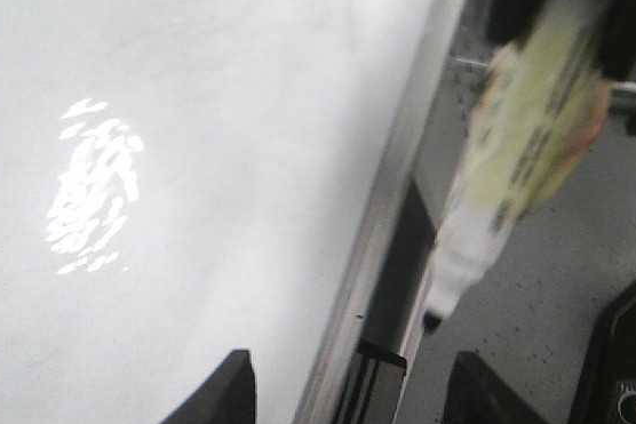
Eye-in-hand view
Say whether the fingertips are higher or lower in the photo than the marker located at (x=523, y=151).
In the photo, the fingertips appear lower than the marker located at (x=523, y=151).
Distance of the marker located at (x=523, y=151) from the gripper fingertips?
I'd put it at 61 mm.
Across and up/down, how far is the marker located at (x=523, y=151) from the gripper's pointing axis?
The gripper should go 36 mm right and 46 mm up.
